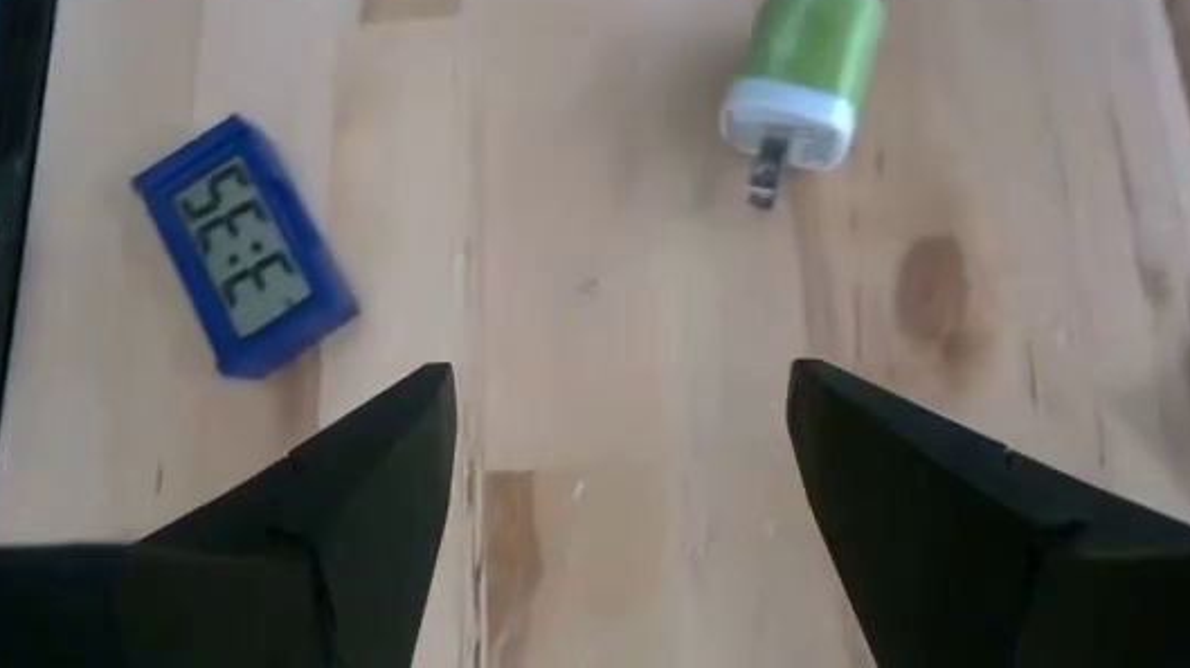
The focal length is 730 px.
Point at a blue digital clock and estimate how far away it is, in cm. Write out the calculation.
Position in the image: (266, 286)
Edge pixels: (187, 146), (297, 354)
Span in the image = √((297 − 187)² + (354 − 146)²) = 235 px
Physical span ≈ 6.5 cm
Depth = focal length × physical span / span in the image = 730 × 6.5 / 235 = 20.2 cm
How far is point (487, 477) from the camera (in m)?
0.18
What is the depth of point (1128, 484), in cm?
16.1
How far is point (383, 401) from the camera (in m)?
0.09
